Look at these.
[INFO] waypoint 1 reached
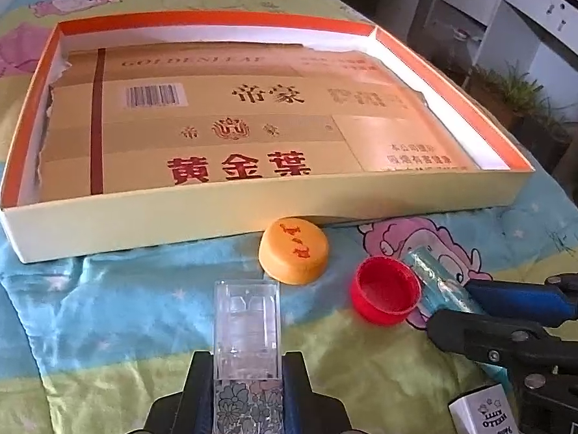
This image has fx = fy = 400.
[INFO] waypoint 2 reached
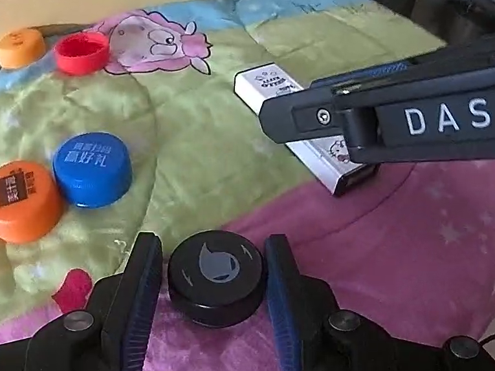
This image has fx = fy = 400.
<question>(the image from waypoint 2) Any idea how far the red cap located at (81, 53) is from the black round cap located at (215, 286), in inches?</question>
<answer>6.1 inches</answer>
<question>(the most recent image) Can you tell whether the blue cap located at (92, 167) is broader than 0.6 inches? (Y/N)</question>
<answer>Y</answer>
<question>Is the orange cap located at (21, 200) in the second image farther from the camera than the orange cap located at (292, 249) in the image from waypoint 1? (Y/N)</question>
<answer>N</answer>
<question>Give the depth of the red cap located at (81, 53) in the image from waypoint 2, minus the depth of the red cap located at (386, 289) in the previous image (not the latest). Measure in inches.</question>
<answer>1.9 inches</answer>
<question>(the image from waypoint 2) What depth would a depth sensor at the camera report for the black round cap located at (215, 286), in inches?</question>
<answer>4.2 inches</answer>
